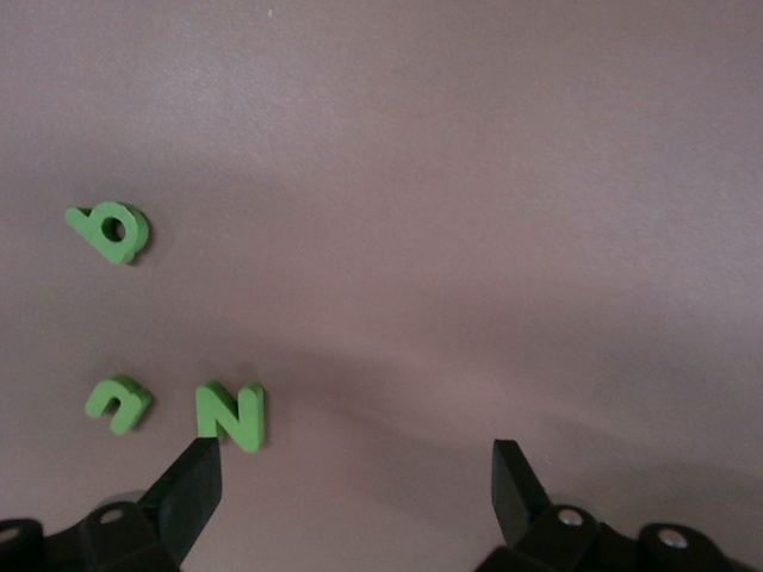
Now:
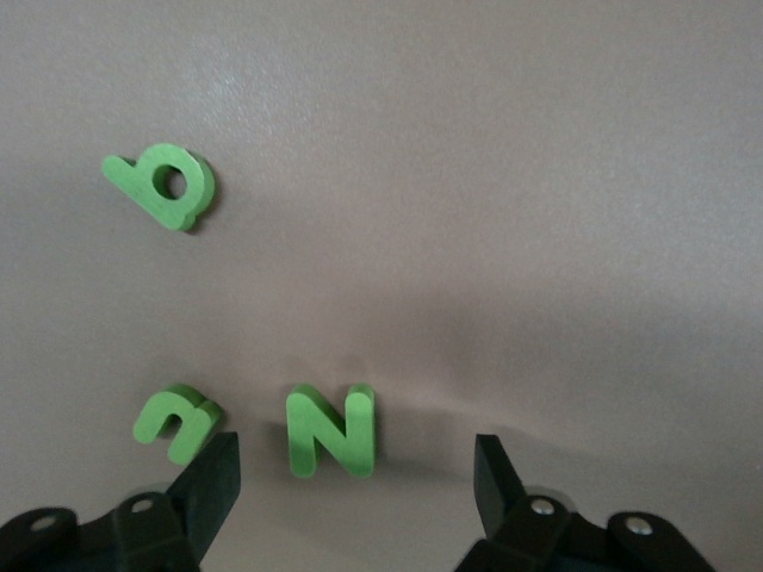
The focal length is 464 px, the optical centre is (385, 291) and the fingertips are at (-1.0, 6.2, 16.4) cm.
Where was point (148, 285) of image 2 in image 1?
[99, 301]
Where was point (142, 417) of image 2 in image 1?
[91, 398]
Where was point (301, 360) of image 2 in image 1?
[210, 362]
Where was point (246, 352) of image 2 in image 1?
[170, 354]
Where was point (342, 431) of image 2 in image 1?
[236, 417]
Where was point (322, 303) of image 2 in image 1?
[226, 321]
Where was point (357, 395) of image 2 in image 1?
[247, 391]
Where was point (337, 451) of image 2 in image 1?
[233, 431]
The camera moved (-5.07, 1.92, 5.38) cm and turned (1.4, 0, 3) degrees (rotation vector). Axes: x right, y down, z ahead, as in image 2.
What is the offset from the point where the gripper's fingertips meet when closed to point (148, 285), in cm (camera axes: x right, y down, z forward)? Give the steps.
In image 1: (99, 301)
Lens distortion: small
Corrected for the turn = (99, 301) rotated by (-1.4, 0, -3) degrees = (100, 327)
Parallax in x = 100 - 148 = -48 px
Pixels from centre = 100 - 385 = -285 px
Depth = (focal length * move right - pixels from centre * move ahead) / parallax = (464 * (-5.07) - (-285) * 5.38) / (-48) = (-2352.48 - (-1533.3)) / (-48) = -819.18 / (-48) = 17.1 cm
Right of the camera = (x - centre x) * depth / focal length = (148 - 385) * 17.1 / 464 = -8.7 cm
Down from the camera = (y - centre y) * depth / focal length = (285 - 291) * 17.1 / 464 = -0.2 cm
From the fingertips = (right, down, depth) - fingertips = (-8.7, -0.2, 17.1) - (-1.0, 6.2, 16.4) = (-7.7, -6.4, 0.7) cm
Is that point where the fingertips would close? no
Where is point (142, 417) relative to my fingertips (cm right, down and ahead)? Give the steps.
In image 1: (91, 398)
Lens distortion: small
Corrected for the turn = (91, 398) rotated by (-1.4, 0, -3) degrees = (95, 425)
Parallax in x = 95 - 142 = -47 px
Pixels from centre = 95 - 385 = -290 px
Depth = (focal length * move right - pixels from centre * move ahead) / parallax = (464 * (-5.07) - (-290) * 5.38) / (-47) = (-2352.48 - (-1560.2)) / (-47) = -792.28 / (-47) = 16.9 cm
Right of the camera = (x - centre x) * depth / focal length = (142 - 385) * 16.9 / 464 = -8.9 cm
Down from the camera = (y - centre y) * depth / focal length = (417 - 291) * 16.9 / 464 = 4.6 cm
From the fingertips = (right, down, depth) - fingertips = (-8.9, 4.6, 16.9) - (-1.0, 6.2, 16.4) = (-7.9, -1.6, 0.5) cm
Is that point where the fingertips would close? no
